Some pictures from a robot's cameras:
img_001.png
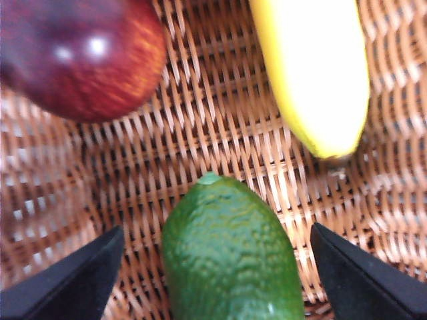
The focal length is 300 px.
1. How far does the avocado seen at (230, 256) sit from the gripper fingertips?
About 2.1 cm.
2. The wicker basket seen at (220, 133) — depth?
About 16.0 cm.
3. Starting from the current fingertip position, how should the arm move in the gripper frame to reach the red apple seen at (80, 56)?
4.6 cm to the left, 6.8 cm up, 0.1 cm forward.
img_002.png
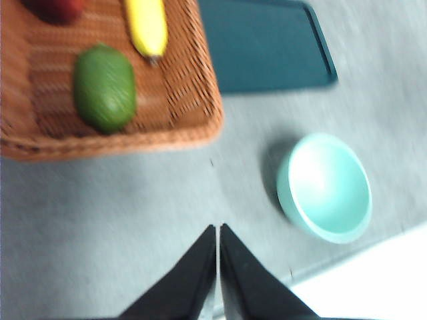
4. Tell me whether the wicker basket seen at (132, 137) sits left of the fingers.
Yes.
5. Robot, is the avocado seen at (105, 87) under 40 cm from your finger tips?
Yes.
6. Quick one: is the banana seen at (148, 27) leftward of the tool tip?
Yes.
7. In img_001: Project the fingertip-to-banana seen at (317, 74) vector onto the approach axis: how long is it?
About 1.7 cm.
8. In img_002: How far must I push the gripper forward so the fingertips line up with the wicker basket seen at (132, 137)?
About 14.8 cm.
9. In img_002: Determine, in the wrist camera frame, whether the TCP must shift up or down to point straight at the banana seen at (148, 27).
Up.
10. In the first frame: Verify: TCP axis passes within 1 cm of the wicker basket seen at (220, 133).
No.
